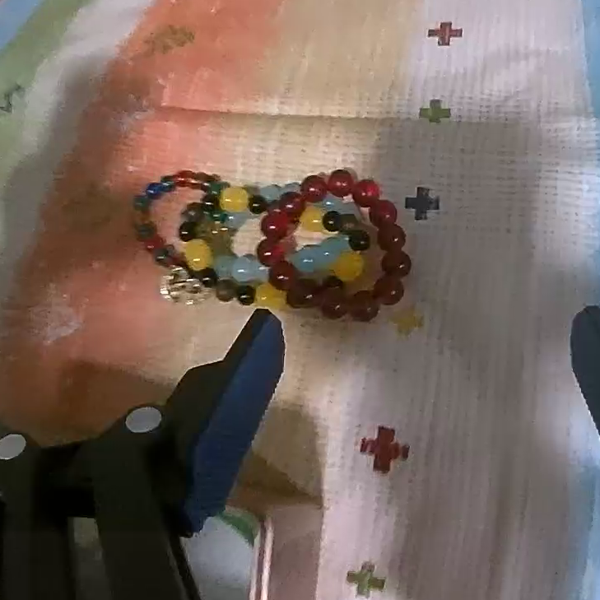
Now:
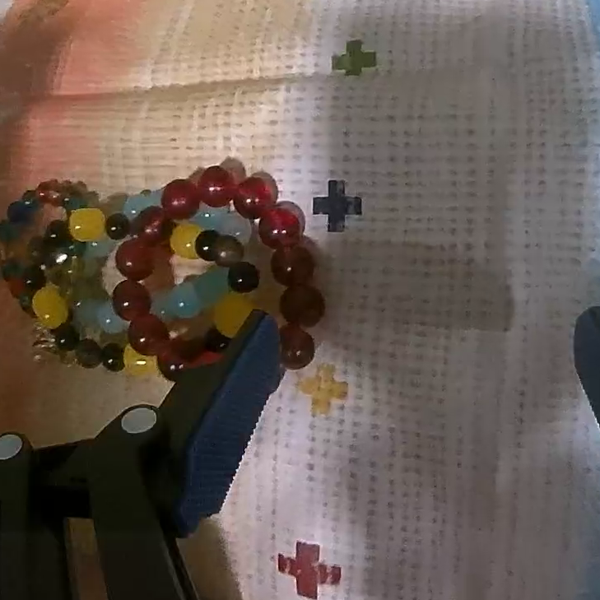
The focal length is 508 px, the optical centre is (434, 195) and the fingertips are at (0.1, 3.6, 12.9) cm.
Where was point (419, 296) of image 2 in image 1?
[475, 261]
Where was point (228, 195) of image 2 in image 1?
[349, 189]
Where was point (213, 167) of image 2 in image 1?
[338, 170]
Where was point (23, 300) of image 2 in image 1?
[158, 254]
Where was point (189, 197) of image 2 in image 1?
[321, 188]
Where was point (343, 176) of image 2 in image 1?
[428, 185]
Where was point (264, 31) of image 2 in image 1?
[370, 86]
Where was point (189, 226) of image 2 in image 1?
[316, 208]
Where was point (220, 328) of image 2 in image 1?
[338, 275]
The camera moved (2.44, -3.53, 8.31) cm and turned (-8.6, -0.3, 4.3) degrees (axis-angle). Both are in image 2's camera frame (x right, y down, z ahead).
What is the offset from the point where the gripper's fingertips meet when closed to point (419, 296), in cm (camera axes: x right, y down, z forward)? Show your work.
Same point in image 1: (475, 261)
Lens distortion: small
Corrected for the turn = (475, 261) rotated by (8.6, 0.3, -4.3) degrees = (479, 181)
Parallax in y = 181 − 296 = -115 px
Pixels from centre = 181 − 195 = -14 px
Depth = (focal length × move down − pixels from centre × move ahead) ÷ parallax = (508 × (-3.53) − (-14) × 8.31) ÷ (-115) = (-1793.24 − (-116.34)) ÷ (-115) = -1676.9 ÷ (-115) = 14.6 cm
Right of the camera = (x − centre x) × depth ÷ focal length = (419 − 434) × 14.6 ÷ 508 = -0.4 cm
Down from the camera = (y − centre y) × depth ÷ focal length = (296 − 195) × 14.6 ÷ 508 = 2.9 cm
Offset = (right, down, depth) − fingertips = (-0.4, 2.9, 14.6) − (0.1, 3.6, 12.9) = (-0.5, -0.7, 1.7) cm
Would the fingertips close on that exact spot? no
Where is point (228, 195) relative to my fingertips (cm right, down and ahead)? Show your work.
Same point in image 1: (349, 189)
Lens distortion: too large to triangulate
Depth ≈ 15.4 cm
Right of the camera ≈ -6.7 cm
Down from the camera ≈ 0.0 cm
Offset = (right, down, depth) − fingertips = (-6.7, 0.0, 15.4) − (0.1, 3.6, 12.9) = (-6.8, -3.6, 2.5) cm
Would the fingertips close on that exact spot? no
